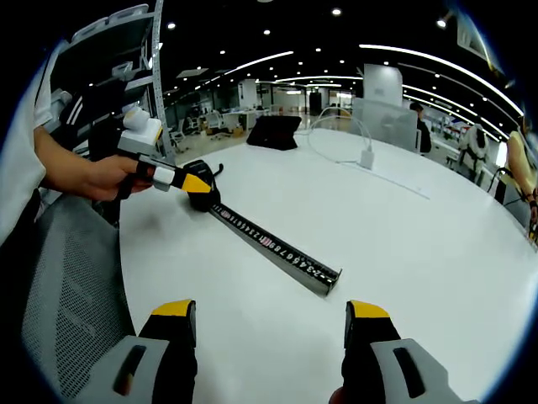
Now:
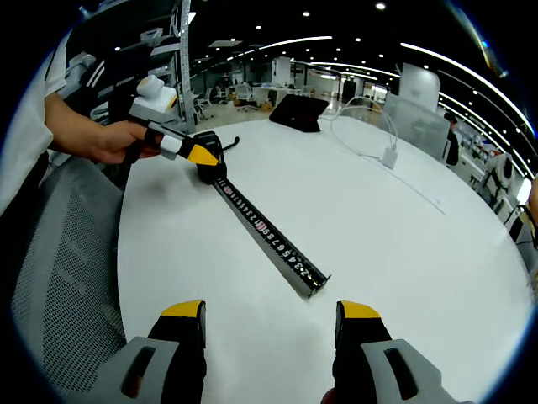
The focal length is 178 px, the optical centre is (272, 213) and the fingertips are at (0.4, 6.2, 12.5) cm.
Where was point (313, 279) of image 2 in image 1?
[326, 277]
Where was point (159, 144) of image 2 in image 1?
[152, 176]
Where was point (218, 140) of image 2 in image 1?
[208, 168]
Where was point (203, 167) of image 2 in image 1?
[197, 196]
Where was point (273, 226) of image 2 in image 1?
[278, 239]
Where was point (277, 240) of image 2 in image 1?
[285, 250]
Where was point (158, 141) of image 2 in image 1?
[151, 174]
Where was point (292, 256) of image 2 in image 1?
[302, 261]
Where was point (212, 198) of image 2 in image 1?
[210, 224]
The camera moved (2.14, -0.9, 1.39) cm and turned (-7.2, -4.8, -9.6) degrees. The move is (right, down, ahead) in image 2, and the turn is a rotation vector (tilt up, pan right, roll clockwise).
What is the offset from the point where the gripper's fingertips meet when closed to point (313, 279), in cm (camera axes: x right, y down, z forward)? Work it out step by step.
In image 1: (326, 277)
Lens distortion: too large to triangulate
Depth by eye: about 16.2 cm
Right of the camera: about 4.0 cm
Down from the camera: about 6.4 cm
From the fingertips = (right, down, depth) - fingertips = (4.0, 6.4, 16.2) - (0.4, 6.2, 12.5) = (3.6, 0.2, 3.7) cm
Would the fingertips close on that exact spot? no
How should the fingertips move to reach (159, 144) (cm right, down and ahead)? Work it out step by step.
In image 1: (152, 176)
Lens distortion: too large to triangulate
Depth by eye: about 21.7 cm
Right of the camera: about -17.2 cm
Down from the camera: about -10.6 cm
From the fingertips = (right, down, depth) - fingertips = (-17.2, -10.6, 21.7) - (0.4, 6.2, 12.5) = (-17.6, -16.8, 9.2) cm
Would the fingertips close on that exact spot? no
